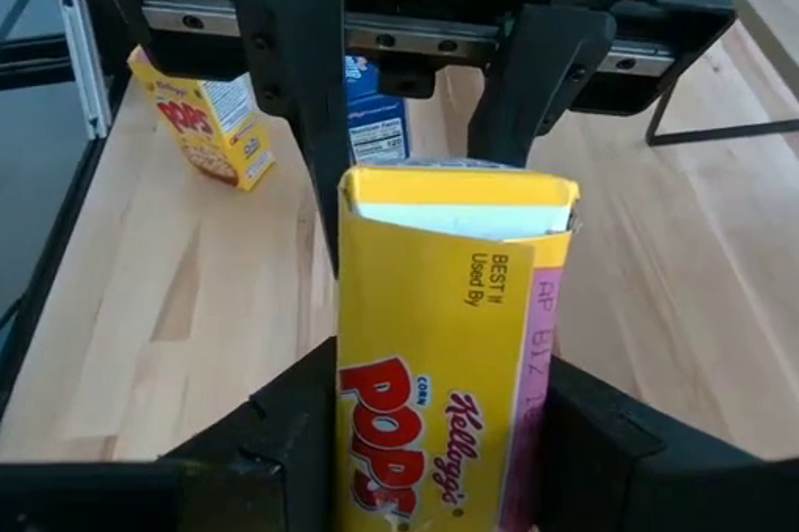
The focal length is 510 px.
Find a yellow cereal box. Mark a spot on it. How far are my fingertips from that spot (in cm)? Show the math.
Where the fingertips would meet: pixel (430, 354), depth ≈ 10.9 cm
Yellow cereal box: pixel (454, 229), depth ≈ 7.4 cm
Forward = object depth - fingertip depth = 7.4 - 10.9 = -3.5 cm
Right of the fingertips ≈ 0.0 cm
Down from the fingertips ≈ -2.4 cm
Distance = √(forward² + right² + down²) = √((-3.5)² + 0.0² + (-2.4)²) = 4.2 cm
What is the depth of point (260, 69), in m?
0.158
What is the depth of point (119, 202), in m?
0.476
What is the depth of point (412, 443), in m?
0.077
